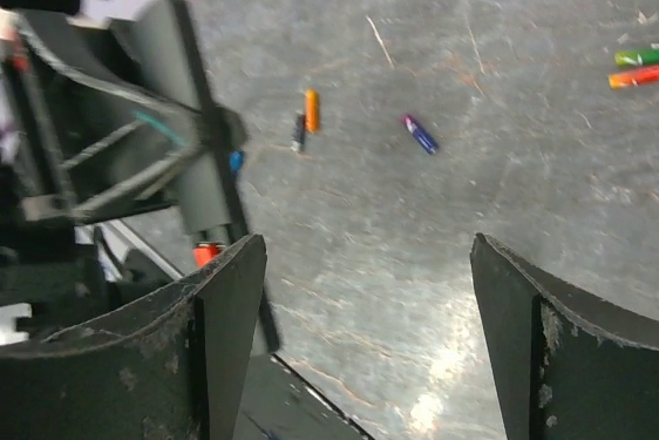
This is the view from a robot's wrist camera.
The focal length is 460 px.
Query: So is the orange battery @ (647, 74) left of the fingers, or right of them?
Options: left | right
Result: right
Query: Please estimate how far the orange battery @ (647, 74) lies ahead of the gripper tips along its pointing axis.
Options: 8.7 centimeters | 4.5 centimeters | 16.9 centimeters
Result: 16.9 centimeters
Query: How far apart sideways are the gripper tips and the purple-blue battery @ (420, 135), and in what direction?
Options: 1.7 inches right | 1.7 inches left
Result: 1.7 inches right
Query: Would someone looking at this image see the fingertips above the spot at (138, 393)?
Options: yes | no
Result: yes
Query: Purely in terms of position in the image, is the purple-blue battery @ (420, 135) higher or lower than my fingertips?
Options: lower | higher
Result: higher
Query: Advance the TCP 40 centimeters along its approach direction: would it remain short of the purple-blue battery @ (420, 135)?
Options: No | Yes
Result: No
